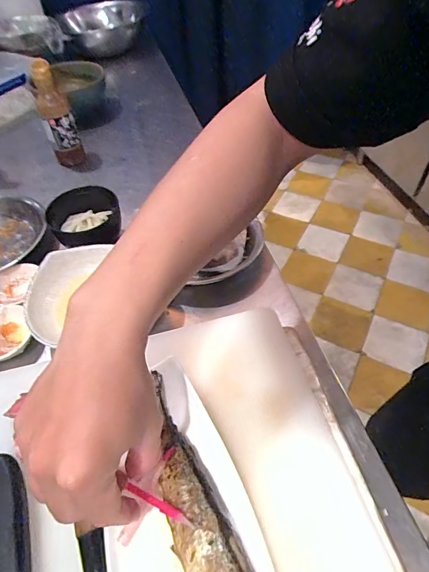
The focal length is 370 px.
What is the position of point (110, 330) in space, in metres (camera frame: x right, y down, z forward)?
(-0.062, 0.026, 0.222)

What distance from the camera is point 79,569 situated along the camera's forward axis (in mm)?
251

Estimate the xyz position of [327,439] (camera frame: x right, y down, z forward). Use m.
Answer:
(0.097, 0.133, 0.319)

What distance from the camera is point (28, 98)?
755 mm

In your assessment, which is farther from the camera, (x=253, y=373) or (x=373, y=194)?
(x=373, y=194)

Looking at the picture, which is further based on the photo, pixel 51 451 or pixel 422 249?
pixel 422 249

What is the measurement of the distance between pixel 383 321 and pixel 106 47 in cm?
119.8

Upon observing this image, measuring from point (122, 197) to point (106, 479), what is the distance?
0.475 meters

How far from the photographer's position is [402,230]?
5.234 ft

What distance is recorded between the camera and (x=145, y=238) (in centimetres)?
25.7

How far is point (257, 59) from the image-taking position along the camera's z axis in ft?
2.699

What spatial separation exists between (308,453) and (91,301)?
21.7cm

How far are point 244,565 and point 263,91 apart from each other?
336 millimetres

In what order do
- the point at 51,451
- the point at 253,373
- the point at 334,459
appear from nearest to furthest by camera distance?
the point at 51,451, the point at 334,459, the point at 253,373

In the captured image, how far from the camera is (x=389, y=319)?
1.337 meters

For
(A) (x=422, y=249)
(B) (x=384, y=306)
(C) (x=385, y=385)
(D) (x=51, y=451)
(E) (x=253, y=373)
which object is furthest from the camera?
(A) (x=422, y=249)

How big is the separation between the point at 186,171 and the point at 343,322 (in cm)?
118.8

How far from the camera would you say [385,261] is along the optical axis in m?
1.488

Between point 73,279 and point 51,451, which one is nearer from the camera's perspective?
point 51,451

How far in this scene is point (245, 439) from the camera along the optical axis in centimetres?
30.7

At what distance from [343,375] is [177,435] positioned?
3.392ft

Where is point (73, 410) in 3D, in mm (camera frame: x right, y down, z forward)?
(-79, 69, 207)

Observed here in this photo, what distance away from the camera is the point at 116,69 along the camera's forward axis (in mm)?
853
